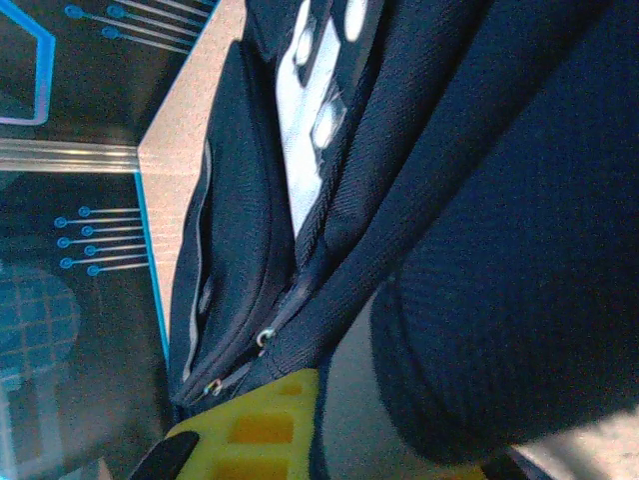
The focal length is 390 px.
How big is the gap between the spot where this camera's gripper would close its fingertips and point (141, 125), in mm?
714

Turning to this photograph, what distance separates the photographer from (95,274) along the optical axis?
0.699 metres

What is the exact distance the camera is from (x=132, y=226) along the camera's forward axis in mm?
755

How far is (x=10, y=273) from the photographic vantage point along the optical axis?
0.626 m

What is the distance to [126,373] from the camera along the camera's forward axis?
27.33 inches

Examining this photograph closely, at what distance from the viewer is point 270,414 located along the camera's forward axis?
0.232ft

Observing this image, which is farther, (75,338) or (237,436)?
(75,338)

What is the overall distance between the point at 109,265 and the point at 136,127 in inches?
10.03

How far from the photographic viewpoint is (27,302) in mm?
631

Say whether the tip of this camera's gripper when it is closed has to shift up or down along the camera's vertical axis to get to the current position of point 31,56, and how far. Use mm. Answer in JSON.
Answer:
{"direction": "up", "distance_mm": 267}

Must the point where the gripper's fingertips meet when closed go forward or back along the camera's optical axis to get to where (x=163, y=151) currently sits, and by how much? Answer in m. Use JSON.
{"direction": "forward", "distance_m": 0.517}

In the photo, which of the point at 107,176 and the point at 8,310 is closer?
the point at 8,310

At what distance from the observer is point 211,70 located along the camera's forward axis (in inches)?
17.93

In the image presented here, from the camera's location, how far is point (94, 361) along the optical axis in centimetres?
66.9

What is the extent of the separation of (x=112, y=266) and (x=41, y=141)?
0.244 meters

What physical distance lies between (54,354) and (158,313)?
0.175 m

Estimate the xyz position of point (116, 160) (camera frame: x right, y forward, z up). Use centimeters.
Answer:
(-39.1, 74.1, 15.9)

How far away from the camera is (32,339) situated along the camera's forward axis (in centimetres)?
62.5

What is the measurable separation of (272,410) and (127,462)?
758mm

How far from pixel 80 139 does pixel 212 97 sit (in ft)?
1.247

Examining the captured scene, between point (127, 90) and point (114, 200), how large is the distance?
0.244 metres

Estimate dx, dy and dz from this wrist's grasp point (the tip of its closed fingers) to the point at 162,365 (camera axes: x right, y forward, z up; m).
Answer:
(-0.301, 0.640, -0.194)

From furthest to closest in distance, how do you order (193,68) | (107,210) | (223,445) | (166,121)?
(107,210)
(166,121)
(193,68)
(223,445)

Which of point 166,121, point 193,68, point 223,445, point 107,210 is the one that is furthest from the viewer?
point 107,210

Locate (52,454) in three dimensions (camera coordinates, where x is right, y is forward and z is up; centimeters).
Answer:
(-42.3, 60.9, -33.1)

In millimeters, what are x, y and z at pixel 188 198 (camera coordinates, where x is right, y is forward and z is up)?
(-185, 543, 63)

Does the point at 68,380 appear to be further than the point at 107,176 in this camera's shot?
No
